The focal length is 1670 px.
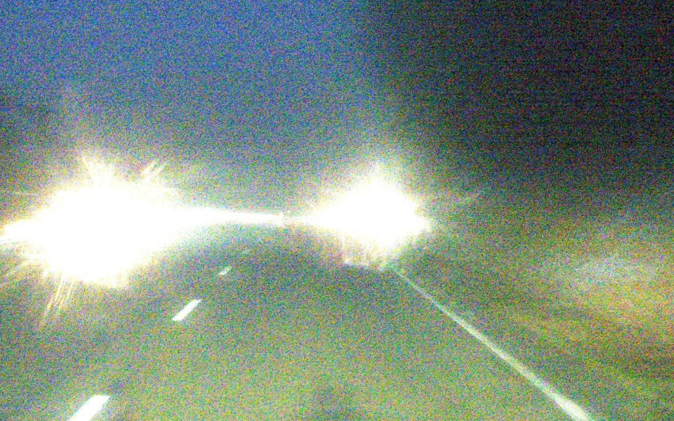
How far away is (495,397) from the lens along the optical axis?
12837 millimetres

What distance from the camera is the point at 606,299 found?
66.7ft

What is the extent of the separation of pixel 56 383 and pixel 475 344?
5.23 m

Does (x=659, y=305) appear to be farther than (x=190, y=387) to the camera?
Yes

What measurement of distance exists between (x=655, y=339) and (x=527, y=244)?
18324mm

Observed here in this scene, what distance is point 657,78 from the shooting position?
107 feet

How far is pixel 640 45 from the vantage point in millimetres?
32203

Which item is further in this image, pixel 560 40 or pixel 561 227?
pixel 560 40

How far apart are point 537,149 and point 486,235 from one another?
8889 mm

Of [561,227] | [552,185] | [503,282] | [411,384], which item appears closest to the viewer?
[411,384]

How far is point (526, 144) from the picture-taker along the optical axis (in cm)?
5057

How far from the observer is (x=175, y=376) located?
46.0ft

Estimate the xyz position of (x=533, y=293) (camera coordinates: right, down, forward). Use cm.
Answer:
(284, 119, 2413)

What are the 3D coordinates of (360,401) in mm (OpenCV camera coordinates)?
(176, 1449, 12703)

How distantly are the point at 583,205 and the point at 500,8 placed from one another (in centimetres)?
1440

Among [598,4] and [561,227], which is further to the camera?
[598,4]

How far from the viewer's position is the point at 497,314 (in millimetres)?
20836

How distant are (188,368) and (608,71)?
25.8m

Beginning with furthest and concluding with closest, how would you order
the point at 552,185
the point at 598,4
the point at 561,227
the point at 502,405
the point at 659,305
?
the point at 552,185 → the point at 598,4 → the point at 561,227 → the point at 659,305 → the point at 502,405

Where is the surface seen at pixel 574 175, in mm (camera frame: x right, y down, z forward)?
(5819, -852, 40912)

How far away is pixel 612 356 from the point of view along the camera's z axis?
48.8 ft

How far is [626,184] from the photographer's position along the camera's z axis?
102 feet

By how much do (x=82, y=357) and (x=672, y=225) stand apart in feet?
32.0
